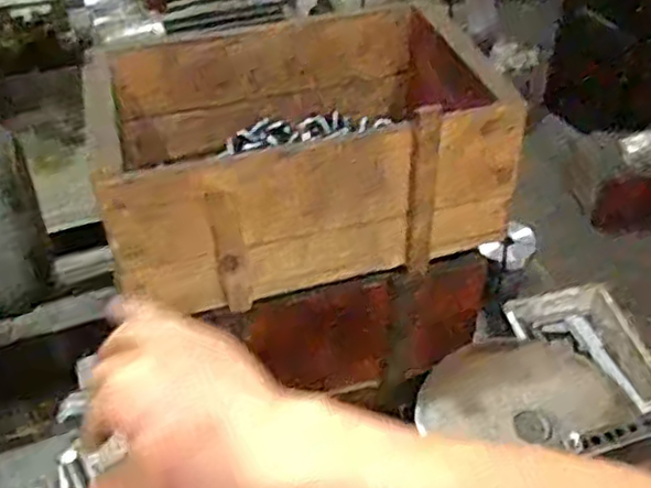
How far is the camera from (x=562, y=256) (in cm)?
238.0

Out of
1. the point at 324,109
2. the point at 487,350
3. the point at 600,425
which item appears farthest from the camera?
the point at 324,109

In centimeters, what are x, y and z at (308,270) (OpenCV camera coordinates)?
(-1.5, 2.4, 66.0)

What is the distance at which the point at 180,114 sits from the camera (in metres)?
0.778

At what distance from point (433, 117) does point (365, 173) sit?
0.235 feet

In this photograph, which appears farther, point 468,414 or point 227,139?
point 227,139

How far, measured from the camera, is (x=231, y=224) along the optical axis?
59.5 cm

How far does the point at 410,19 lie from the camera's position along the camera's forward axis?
763mm

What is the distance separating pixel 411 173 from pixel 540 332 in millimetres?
332

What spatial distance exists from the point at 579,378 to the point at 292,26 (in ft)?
1.503

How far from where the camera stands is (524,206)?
241.9 cm

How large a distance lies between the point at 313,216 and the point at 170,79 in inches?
10.04

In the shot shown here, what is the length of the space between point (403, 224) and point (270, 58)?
0.261 metres

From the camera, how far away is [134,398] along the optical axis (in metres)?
0.331

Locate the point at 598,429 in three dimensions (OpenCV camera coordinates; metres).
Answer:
(0.220, 0.149, 0.577)

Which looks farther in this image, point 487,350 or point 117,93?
point 117,93

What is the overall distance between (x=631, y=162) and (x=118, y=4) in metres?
1.564

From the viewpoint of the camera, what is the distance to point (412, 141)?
590 millimetres

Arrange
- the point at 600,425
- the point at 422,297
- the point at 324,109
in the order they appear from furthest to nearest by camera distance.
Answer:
the point at 324,109
the point at 422,297
the point at 600,425

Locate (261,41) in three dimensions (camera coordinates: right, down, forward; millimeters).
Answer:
(-67, -215, 773)

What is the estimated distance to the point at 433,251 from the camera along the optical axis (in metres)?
0.679

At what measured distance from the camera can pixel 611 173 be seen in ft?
7.232
